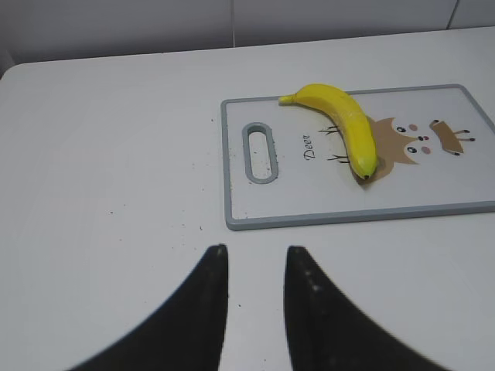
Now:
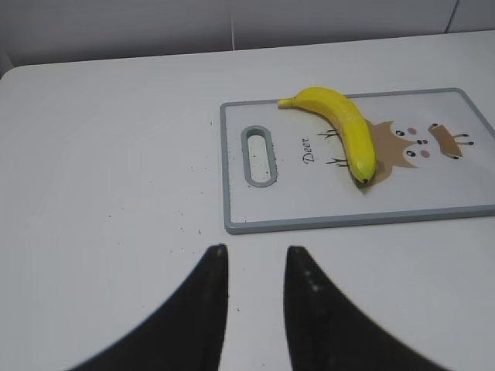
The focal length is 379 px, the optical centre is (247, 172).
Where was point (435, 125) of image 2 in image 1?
[436, 121]
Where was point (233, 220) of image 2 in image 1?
[234, 216]
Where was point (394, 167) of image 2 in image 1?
[395, 163]
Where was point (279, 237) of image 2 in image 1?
[281, 234]
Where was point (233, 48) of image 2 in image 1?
[234, 45]
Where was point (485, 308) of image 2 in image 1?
[485, 304]
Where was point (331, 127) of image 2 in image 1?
[332, 124]
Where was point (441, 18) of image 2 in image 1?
[441, 16]
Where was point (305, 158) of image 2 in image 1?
[306, 154]
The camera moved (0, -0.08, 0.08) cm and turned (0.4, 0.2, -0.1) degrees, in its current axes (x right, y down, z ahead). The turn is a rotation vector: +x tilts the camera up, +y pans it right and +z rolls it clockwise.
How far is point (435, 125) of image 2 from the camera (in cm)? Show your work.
Same point in image 1: (436, 121)
Lens distortion: small
Without the rotation = (436, 121) rotated by (-0.4, -0.2, 0.1) degrees = (434, 124)
Disparity in x = 434 − 435 = -1 px, too small to triangulate
Depth by eye ≈ 51.8 cm
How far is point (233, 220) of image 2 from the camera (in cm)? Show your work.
Same point in image 1: (234, 216)
Lens distortion: small
Without the rotation = (234, 216) rotated by (-0.4, -0.2, 0.1) degrees = (233, 219)
Disparity in y = 219 − 220 = -1 px, too small to triangulate
Depth by eye ≈ 41.9 cm
